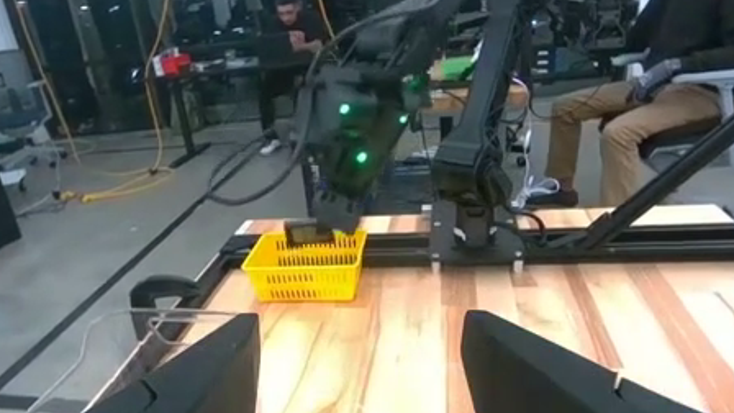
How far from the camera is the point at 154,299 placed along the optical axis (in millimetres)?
687

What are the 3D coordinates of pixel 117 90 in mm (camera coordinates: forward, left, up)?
(4829, 2335, 1080)

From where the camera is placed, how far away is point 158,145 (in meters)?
5.314

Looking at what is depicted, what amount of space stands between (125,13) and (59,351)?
346.1 centimetres

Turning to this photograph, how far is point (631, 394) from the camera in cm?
7.1

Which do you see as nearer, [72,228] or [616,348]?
[616,348]

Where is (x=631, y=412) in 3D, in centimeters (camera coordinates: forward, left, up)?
(6.6, -3.2, -2.5)

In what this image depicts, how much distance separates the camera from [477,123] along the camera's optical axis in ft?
2.248

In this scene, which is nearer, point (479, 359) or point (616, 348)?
point (479, 359)

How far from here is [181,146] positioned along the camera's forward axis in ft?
17.484

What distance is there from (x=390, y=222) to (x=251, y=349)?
0.810m

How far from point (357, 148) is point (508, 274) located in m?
0.290

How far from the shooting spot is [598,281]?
0.678m

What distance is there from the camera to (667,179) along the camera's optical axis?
665 mm

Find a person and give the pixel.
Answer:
(679,41)

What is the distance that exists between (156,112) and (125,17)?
0.858 m

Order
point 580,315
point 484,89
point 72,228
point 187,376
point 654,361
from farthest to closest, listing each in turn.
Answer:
point 72,228
point 484,89
point 580,315
point 654,361
point 187,376

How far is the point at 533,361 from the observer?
0.266 feet
